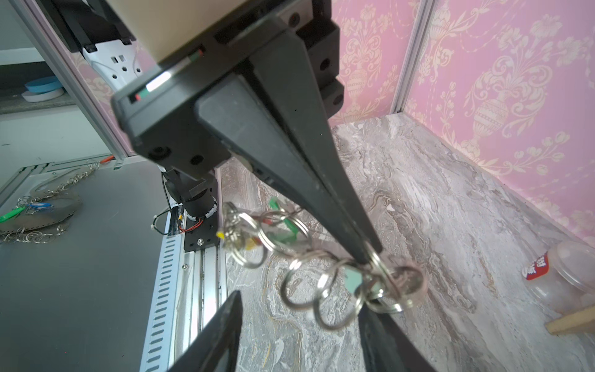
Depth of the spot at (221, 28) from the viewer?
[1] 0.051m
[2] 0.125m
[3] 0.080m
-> [3] 0.080m
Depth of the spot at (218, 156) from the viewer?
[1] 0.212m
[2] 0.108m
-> [2] 0.108m
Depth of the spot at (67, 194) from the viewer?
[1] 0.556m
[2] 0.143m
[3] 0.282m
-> [1] 0.556m
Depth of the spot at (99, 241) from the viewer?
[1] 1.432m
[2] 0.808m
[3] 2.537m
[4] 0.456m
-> [4] 0.456m
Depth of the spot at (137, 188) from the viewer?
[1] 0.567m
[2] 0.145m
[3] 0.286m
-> [1] 0.567m
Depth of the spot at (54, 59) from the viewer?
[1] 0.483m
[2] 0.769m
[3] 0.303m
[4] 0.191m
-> [1] 0.483m
